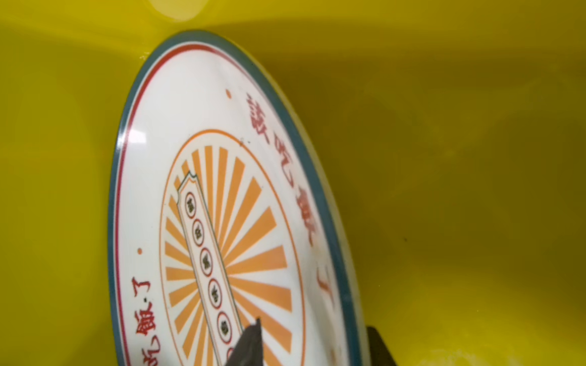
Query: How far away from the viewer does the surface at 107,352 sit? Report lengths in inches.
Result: about 9.3 in
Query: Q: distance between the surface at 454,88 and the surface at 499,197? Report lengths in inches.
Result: about 1.4 in
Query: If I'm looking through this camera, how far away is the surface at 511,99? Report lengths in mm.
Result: about 103 mm
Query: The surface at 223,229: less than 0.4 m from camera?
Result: yes
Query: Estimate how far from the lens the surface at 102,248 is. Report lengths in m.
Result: about 0.221 m
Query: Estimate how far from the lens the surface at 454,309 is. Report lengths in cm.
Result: about 12.0 cm
